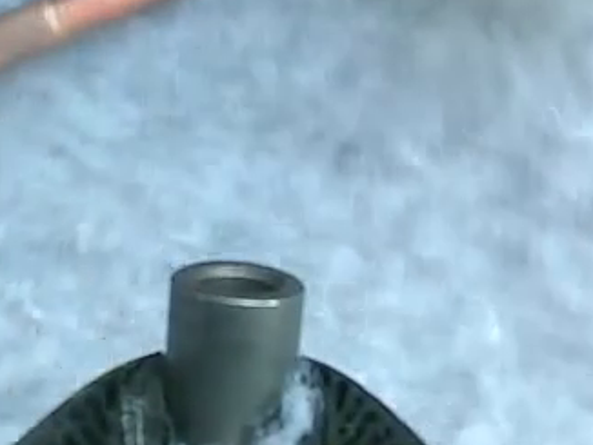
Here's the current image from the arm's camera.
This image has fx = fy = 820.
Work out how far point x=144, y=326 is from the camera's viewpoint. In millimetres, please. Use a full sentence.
From the viewpoint of this photo, point x=144, y=326 is 173 mm away.

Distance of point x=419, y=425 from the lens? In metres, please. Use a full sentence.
The z-distance from the camera to point x=419, y=425 is 0.181 m.

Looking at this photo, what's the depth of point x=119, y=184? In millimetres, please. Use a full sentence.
Point x=119, y=184 has a depth from the camera of 167 mm.

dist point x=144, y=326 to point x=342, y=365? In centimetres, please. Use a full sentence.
In the real scene, point x=144, y=326 and point x=342, y=365 are separated by 4.3 cm, point to point.

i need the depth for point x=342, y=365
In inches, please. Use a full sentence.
Point x=342, y=365 has a depth from the camera of 7.0 in.

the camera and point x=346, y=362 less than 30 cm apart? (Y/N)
Y.

